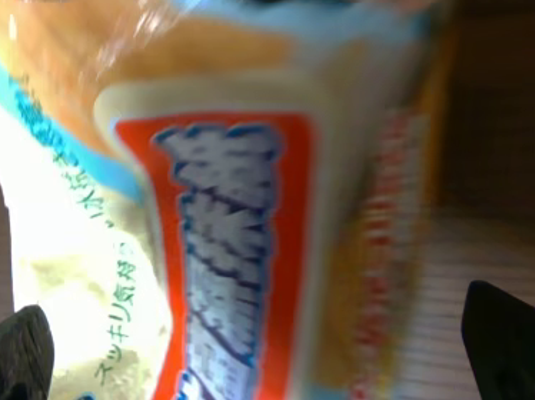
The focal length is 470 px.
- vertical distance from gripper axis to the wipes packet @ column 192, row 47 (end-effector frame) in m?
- 0.056 metres up
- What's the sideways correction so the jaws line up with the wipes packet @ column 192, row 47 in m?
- 0.009 metres to the left
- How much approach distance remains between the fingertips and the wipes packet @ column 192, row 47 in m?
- approximately 0.010 metres
